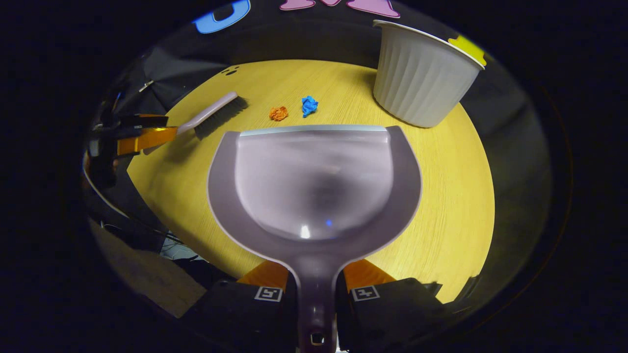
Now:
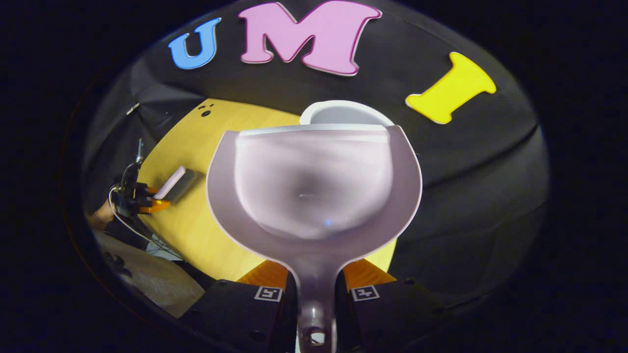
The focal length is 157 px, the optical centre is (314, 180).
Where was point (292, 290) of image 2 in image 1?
on the gripper
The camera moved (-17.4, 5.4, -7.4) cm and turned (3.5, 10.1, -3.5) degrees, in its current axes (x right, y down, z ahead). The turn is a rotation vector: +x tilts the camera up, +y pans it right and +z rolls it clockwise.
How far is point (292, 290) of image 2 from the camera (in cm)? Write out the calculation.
In image 1: it moves with the camera, so can't triangulate
Estimated depth ≈ 7.2 cm
